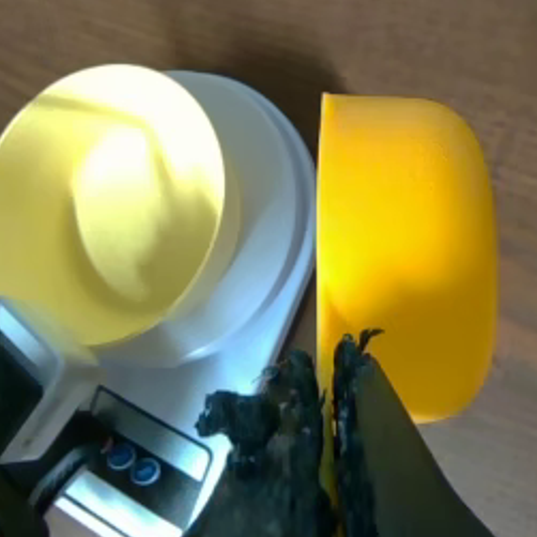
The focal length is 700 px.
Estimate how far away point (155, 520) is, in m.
0.31
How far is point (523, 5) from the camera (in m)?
0.34
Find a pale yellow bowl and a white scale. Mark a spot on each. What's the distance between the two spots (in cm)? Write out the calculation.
Pale yellow bowl: pixel (105, 204), depth: about 33.2 cm
White scale: pixel (148, 399), depth: about 32.3 cm
Offset in the image plane: about 9.3 cm
Depth offset = 33.2 - 32.3 = 0.9 cm
Straight-line distance = sqrt(offset in the image plane^2 + depth offset^2) = sqrt(9.3^2 + 0.9^2) = 9.3 cm
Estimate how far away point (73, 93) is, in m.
0.31
